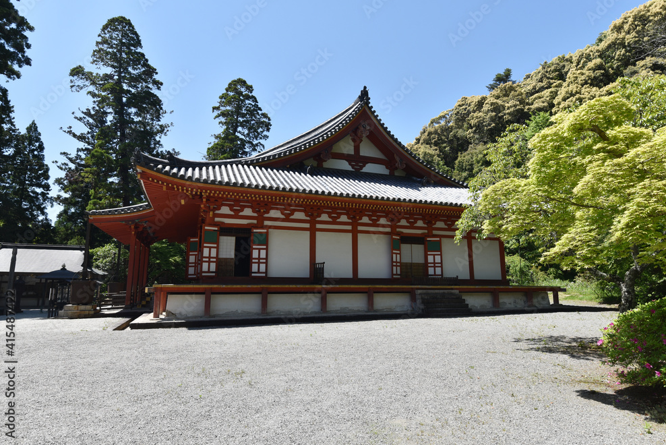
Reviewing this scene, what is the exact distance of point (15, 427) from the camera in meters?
3.31

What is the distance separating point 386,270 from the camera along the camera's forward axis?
13.4m

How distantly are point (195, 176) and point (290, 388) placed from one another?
8.09m

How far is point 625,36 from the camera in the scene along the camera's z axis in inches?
1327

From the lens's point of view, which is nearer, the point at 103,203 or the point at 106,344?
the point at 106,344

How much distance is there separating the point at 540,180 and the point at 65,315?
16.3 metres

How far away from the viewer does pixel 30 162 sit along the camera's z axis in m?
33.6

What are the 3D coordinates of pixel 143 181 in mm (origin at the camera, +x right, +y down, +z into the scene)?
(-5539, -1198, 10359)

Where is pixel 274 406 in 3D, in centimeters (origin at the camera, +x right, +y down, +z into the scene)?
(-63, 199, 384)

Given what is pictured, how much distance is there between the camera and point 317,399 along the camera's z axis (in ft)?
13.3

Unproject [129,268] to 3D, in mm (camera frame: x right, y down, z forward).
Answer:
(-8306, 1877, 14396)

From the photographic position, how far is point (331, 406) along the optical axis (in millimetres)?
3848

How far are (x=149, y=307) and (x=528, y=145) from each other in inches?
586

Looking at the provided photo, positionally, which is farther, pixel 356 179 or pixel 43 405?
pixel 356 179

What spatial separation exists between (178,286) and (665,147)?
10176 millimetres

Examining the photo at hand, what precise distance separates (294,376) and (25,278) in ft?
81.6

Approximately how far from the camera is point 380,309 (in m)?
12.1

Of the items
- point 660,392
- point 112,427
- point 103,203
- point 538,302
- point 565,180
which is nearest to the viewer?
point 112,427

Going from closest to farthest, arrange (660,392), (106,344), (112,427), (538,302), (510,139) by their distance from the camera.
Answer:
(112,427), (660,392), (106,344), (510,139), (538,302)

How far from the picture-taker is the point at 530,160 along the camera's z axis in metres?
5.92

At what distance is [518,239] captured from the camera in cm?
2460

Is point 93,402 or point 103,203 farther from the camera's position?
point 103,203

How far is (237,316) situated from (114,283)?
14291mm
